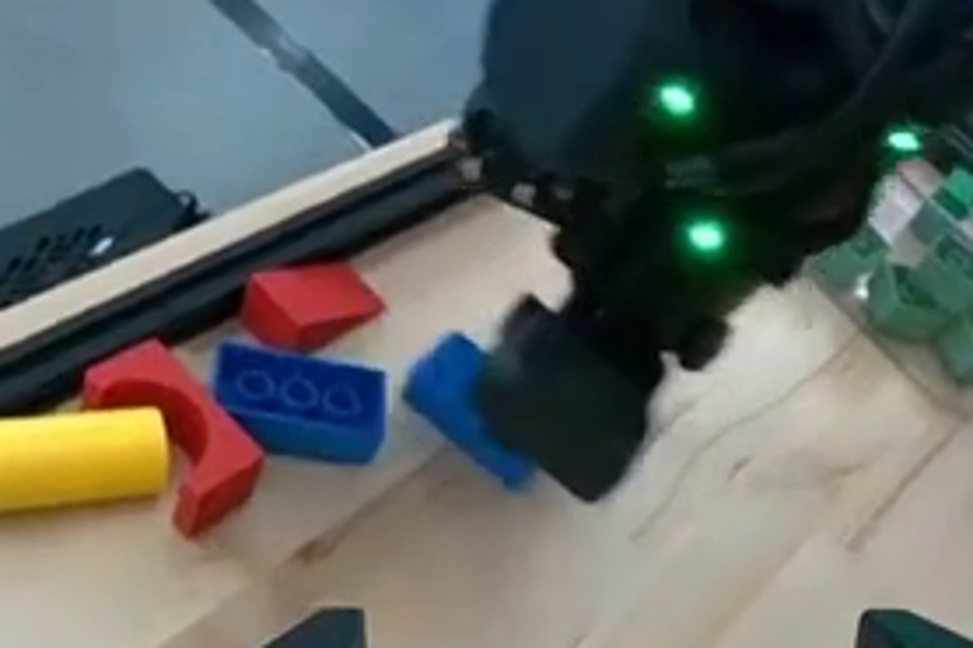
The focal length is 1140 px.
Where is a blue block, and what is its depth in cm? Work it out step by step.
Position in the image: (306, 401)
Edge pixels: (215, 390), (388, 422)
Size in pixels = sqrt((388 - 215)^2 + (422 - 390)^2) = 176 px
True size: about 6.4 cm
Depth = focal length * true size / size in pixels = 1140 * 6.4 / 176 = 41.5 cm
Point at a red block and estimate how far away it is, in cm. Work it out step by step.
Position in the image: (134, 380)
Edge pixels: (117, 356), (236, 511)
Size in pixels = sqrt((236 - 117)^2 + (511 - 356)^2) = 195 px
True size: about 6.7 cm
Depth = focal length * true size / size in pixels = 1140 * 6.7 / 195 = 39.2 cm
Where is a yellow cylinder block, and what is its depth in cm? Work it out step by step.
Position in the image: (78, 457)
Edge pixels: (64, 414), (72, 501)
Size in pixels = sqrt((72 - 64)^2 + (501 - 414)^2) = 87 px
True size: about 2.9 cm
Depth = focal length * true size / size in pixels = 1140 * 2.9 / 87 = 38.0 cm
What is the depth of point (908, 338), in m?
0.606
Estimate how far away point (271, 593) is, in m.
0.396
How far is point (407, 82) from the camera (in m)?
1.956
